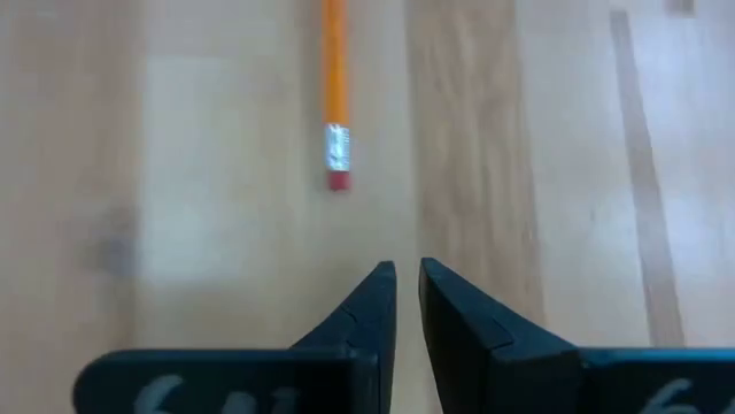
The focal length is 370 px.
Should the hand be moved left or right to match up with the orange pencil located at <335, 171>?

It's left for the orange pencil located at <335, 171>.

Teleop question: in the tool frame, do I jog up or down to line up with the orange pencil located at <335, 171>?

Move the gripper up.

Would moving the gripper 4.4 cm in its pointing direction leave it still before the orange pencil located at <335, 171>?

Nope.

